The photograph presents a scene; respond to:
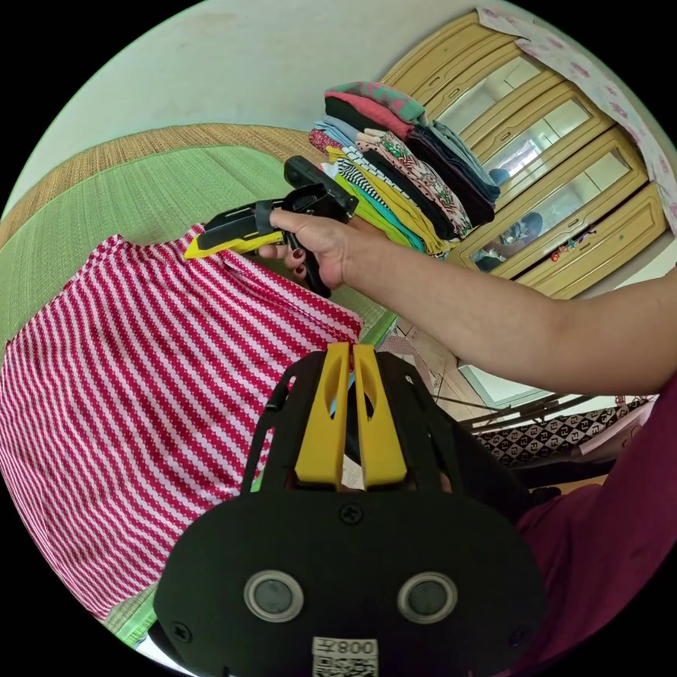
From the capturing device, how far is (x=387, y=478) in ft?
0.19

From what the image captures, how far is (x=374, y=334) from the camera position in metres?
0.49

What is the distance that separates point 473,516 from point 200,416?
0.861ft

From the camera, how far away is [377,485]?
0.192ft

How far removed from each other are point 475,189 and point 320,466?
122.2cm

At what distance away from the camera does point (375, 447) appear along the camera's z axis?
0.223ft

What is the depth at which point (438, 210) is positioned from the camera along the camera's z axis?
0.54m

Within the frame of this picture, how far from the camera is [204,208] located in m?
0.42

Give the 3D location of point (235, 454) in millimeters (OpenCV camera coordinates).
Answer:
(-115, 125, 200)

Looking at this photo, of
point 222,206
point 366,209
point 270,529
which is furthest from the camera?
point 366,209

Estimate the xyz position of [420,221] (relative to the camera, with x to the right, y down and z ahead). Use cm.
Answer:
(24.6, -36.2, 58.1)

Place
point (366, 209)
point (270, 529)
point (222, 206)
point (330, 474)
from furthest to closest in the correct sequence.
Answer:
point (366, 209), point (222, 206), point (330, 474), point (270, 529)

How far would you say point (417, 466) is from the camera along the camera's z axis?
0.196ft

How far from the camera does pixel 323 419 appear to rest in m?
0.08

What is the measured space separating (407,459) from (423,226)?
2.256ft

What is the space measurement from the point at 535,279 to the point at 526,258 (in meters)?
0.18

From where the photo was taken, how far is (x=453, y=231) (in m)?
0.56

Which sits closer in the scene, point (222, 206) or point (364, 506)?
point (364, 506)

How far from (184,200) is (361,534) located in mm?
668

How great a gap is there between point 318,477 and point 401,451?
3.0 centimetres

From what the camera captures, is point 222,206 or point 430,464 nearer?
point 430,464

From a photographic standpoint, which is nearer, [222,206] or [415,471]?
[415,471]

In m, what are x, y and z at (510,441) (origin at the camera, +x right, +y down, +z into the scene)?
(0.946, 0.553, 0.869)
